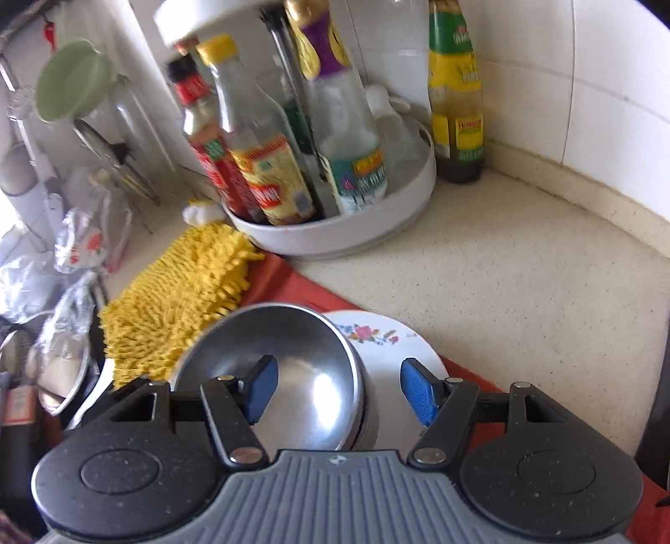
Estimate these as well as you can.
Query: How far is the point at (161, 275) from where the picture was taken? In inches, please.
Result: 16.0 in.
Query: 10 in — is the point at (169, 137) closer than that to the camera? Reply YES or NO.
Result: NO.
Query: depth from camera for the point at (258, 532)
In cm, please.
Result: 3.7 cm.
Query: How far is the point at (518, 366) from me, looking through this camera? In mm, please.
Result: 233 mm.
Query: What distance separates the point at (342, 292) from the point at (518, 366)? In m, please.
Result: 0.189 m.
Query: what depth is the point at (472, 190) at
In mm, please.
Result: 376 mm.
